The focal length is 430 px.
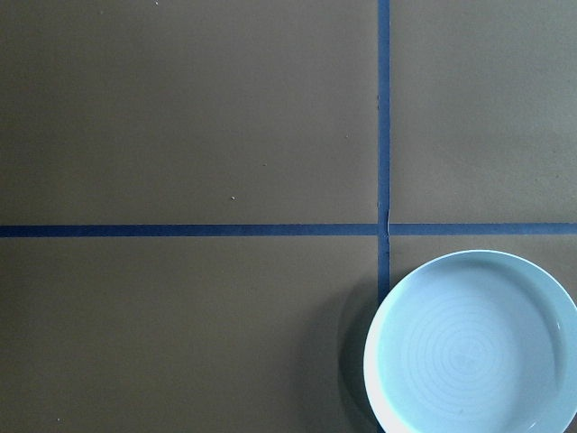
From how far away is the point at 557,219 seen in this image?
0.366m

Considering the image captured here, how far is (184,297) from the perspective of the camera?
36.1 centimetres

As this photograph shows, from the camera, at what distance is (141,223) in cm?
36.0

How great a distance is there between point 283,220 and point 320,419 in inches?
6.87

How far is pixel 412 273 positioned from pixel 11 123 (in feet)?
1.174

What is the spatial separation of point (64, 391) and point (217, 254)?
0.174 metres

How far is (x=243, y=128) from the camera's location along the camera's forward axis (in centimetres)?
36.1

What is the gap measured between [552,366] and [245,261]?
27.5 centimetres

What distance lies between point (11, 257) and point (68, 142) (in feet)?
0.356

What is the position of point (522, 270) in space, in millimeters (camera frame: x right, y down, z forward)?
(193, 38, 350)

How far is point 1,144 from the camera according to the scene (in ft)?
1.174

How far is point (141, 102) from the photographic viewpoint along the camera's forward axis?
0.359 metres

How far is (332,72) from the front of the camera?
0.361m

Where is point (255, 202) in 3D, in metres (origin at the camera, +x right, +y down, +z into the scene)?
(-0.028, -0.018, 0.362)

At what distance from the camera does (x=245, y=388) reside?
363mm

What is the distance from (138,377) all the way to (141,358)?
0.016 meters

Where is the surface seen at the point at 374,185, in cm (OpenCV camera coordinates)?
(7.4, -3.3, 36.3)

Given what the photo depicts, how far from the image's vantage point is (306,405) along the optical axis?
364mm
